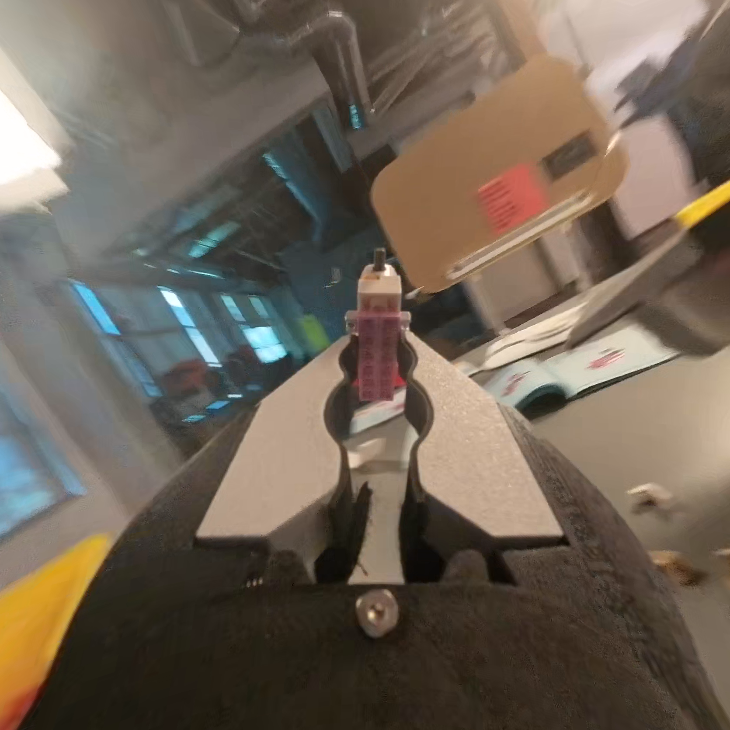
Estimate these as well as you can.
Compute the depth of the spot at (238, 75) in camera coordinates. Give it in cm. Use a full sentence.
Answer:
Along the camera's viewing axis, the spot at (238, 75) is 264.6 cm out.
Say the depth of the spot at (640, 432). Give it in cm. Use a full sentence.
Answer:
The range from the camera to the spot at (640, 432) is 24.2 cm.
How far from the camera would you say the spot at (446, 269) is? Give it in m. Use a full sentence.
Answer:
The distance between the lens and the spot at (446, 269) is 0.568 m.
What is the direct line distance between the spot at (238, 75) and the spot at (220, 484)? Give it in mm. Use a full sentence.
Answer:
The real-world distance between the spot at (238, 75) and the spot at (220, 484) is approximately 3431 mm.
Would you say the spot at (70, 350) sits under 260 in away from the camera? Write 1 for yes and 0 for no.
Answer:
1
